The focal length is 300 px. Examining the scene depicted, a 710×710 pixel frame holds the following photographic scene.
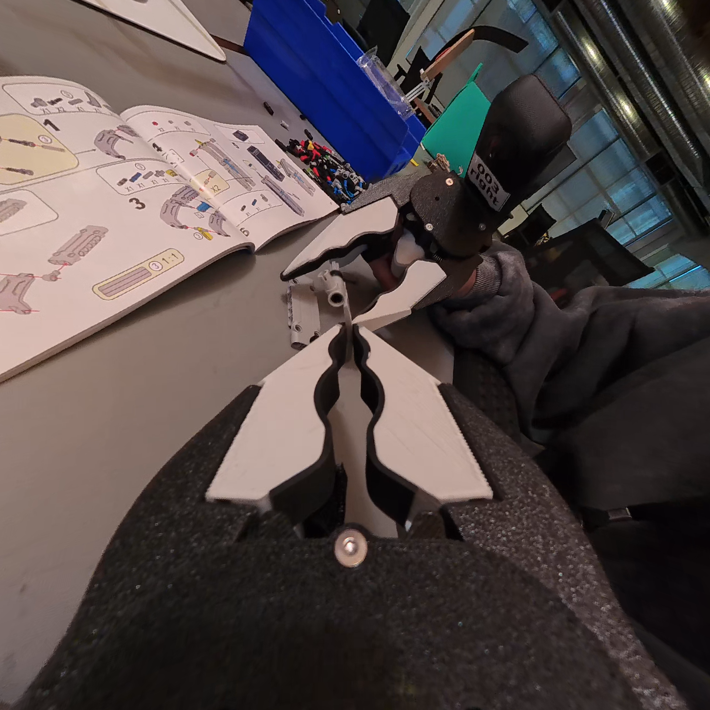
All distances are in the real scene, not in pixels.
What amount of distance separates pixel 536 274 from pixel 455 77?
18.134 feet

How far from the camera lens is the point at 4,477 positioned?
0.327ft

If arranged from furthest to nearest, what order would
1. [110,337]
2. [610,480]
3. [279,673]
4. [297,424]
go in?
[610,480] > [110,337] > [297,424] > [279,673]

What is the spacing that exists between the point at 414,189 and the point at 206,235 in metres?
0.15

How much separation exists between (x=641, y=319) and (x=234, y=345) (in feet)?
1.29

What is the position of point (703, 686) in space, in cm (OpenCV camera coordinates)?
(19.9, 19.0, 17.0)

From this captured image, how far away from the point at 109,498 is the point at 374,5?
407.5 centimetres

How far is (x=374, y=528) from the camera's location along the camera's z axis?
0.592 ft

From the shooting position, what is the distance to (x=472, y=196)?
0.766 ft

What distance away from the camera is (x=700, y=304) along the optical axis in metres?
0.29

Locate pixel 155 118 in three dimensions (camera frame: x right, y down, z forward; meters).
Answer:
(-0.148, -0.176, 0.221)

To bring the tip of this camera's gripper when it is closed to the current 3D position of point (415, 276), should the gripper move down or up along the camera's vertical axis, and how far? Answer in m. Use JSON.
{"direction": "up", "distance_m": 0.045}

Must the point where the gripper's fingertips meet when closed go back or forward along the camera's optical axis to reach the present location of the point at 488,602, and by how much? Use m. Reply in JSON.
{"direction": "back", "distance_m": 0.107}

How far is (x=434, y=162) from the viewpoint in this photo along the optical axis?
3.802ft

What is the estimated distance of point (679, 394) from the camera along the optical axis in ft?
0.86

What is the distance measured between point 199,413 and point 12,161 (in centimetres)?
14.7

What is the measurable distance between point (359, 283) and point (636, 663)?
305 mm

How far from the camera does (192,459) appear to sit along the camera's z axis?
0.07 metres

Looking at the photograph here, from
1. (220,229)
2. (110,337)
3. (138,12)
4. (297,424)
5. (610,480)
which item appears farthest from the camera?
(138,12)

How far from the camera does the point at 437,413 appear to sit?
0.278 feet

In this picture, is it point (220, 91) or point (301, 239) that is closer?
point (301, 239)

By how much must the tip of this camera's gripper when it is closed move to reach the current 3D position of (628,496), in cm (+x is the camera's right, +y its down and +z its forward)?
(23.7, 13.7, 10.6)

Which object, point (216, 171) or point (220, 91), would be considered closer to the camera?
point (216, 171)

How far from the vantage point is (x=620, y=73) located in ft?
13.25

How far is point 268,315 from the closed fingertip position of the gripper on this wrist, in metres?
0.09

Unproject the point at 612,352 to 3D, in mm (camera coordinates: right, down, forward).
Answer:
(279, -3, 323)

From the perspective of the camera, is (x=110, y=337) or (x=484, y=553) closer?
(x=484, y=553)
